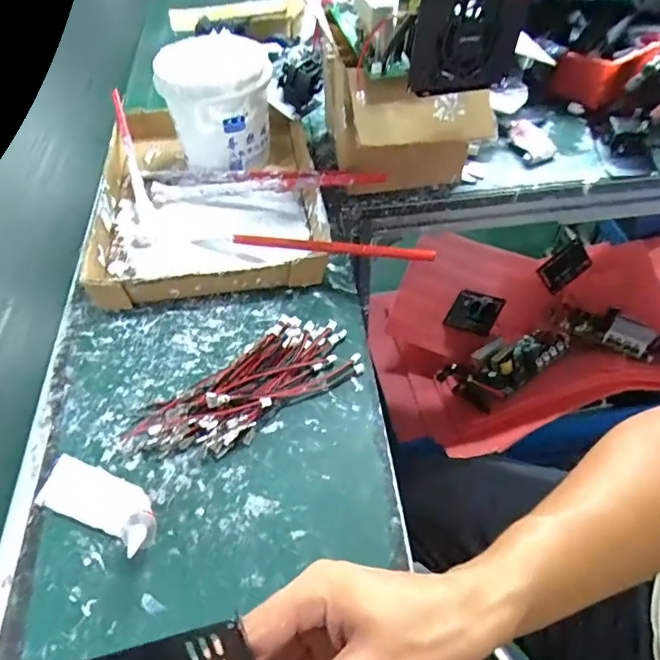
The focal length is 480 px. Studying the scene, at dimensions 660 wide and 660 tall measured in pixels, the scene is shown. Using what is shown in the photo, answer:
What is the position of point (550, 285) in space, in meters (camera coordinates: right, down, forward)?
(0.448, -0.090, 1.001)

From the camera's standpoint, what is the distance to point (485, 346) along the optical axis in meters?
0.937

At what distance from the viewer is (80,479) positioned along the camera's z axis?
359mm

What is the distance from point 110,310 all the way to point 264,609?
1.108 ft

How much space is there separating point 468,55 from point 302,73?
30.9 centimetres

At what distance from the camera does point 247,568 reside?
1.070ft

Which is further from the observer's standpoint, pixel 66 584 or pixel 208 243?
pixel 208 243

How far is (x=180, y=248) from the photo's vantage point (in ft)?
1.708

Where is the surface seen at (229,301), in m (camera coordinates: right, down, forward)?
(-0.100, -0.028, 0.479)

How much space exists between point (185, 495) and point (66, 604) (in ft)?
0.322

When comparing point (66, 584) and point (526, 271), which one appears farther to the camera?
point (526, 271)

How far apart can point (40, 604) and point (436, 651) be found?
26.1cm

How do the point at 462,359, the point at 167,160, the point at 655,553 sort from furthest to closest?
the point at 462,359 > the point at 167,160 > the point at 655,553

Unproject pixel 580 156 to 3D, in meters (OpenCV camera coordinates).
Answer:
(0.313, -0.217, 0.617)

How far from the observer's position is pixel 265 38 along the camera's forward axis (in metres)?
0.790

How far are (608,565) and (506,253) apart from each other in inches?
33.95

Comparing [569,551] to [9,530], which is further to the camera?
[9,530]

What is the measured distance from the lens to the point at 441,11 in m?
0.379

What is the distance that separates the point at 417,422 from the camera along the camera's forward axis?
35.84 inches

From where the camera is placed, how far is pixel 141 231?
1.770 ft

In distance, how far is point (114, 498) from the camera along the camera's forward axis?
1.153ft

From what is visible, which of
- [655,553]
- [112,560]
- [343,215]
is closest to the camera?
[655,553]

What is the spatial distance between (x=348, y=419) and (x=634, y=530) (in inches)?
7.94
